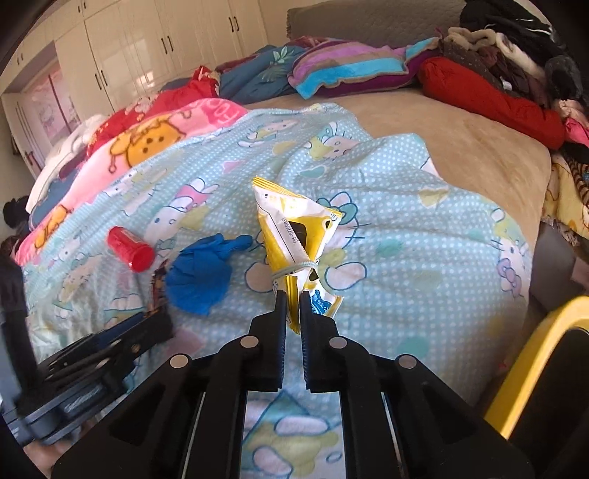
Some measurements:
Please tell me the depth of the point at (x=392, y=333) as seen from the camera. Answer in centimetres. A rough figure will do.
around 13 cm
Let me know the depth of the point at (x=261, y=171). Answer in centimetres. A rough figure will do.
around 26 cm
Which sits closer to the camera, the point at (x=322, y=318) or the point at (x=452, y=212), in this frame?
the point at (x=322, y=318)
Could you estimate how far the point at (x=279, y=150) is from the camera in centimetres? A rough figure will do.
around 30 cm
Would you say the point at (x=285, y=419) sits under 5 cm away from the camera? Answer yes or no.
no
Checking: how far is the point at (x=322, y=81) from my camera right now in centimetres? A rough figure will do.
around 46 cm
